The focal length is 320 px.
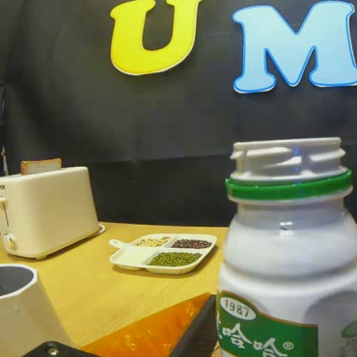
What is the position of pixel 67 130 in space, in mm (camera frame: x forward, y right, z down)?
(895, -341, -152)

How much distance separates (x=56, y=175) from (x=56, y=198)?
4.8 centimetres

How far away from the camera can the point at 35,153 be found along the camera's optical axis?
941 mm

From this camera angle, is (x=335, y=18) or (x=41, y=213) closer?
(x=41, y=213)

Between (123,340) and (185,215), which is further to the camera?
(185,215)

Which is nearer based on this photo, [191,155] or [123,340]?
[123,340]

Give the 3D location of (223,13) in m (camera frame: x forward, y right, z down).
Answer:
(0.730, 0.080, -0.494)

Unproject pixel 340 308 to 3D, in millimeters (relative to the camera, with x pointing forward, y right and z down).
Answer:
(81, 46, 48)

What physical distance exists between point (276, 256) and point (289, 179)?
2.7 cm

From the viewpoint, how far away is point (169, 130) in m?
0.79

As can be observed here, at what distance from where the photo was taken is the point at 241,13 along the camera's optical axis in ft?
2.34

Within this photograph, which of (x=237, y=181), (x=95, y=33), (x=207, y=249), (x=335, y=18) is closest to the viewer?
(x=237, y=181)

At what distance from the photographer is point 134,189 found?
0.83 m

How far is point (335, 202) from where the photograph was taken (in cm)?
8.8

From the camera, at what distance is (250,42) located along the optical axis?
71.1cm

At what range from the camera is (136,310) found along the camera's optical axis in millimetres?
304

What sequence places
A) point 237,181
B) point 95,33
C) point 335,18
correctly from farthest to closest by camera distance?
point 95,33, point 335,18, point 237,181

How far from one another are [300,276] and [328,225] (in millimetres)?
21

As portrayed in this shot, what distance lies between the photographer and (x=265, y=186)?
0.297 feet

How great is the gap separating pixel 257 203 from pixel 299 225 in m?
0.01

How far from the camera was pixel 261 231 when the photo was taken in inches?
3.70

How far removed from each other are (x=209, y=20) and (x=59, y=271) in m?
0.74

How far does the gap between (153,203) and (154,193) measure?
0.03 m
